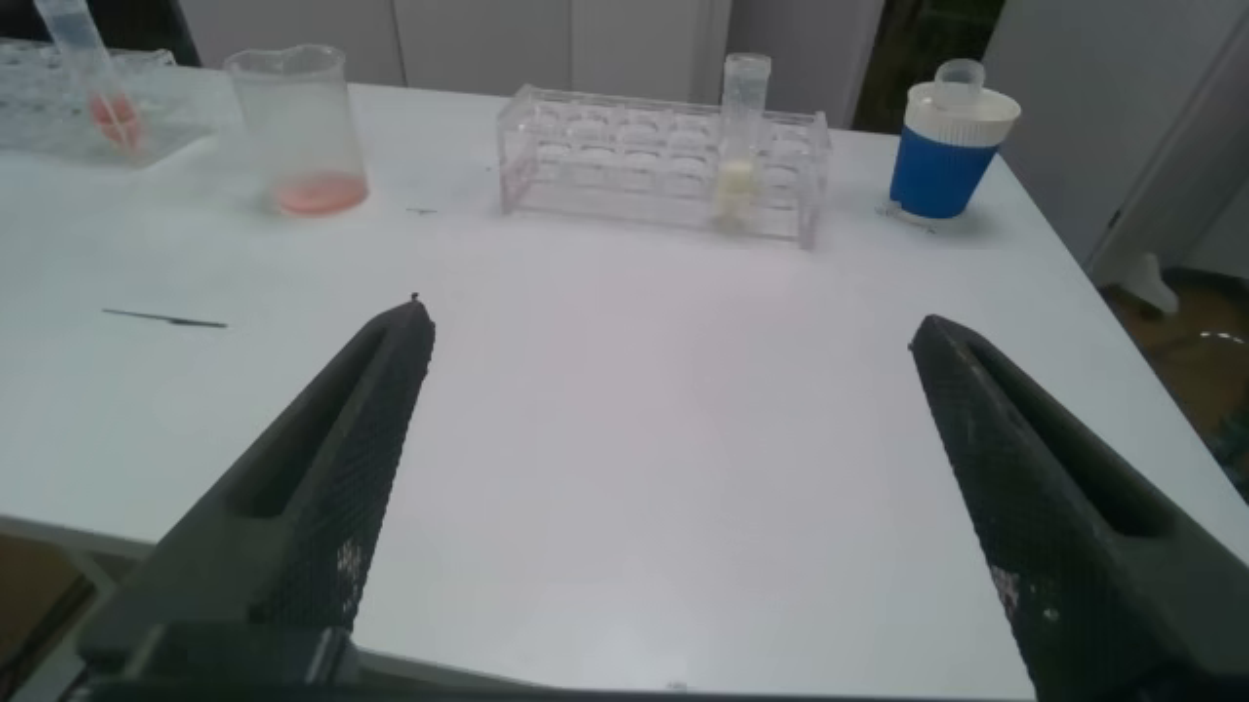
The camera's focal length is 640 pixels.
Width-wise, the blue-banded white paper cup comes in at 68 mm.
